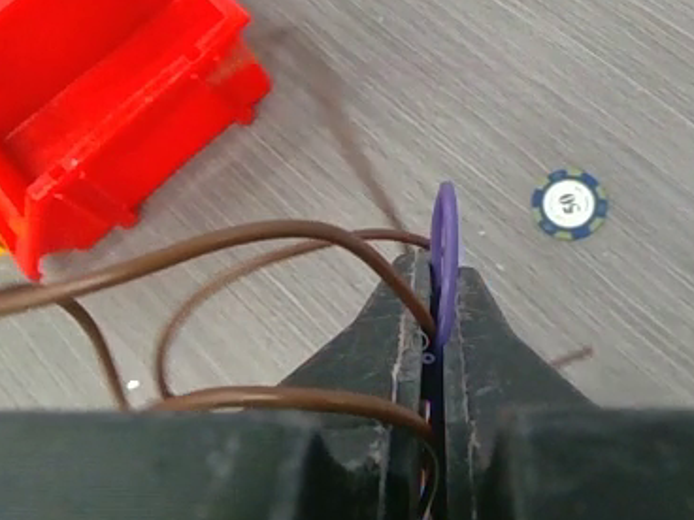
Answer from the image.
Q1. Would the blue-rimmed poker chip make it through a 8cm-wide passage?
A1. yes

Q2. Depth of the blue-rimmed poker chip from the viewer, in centimeters? Reply in plain English.
A2. In this image, the depth of the blue-rimmed poker chip is roughly 44.2cm.

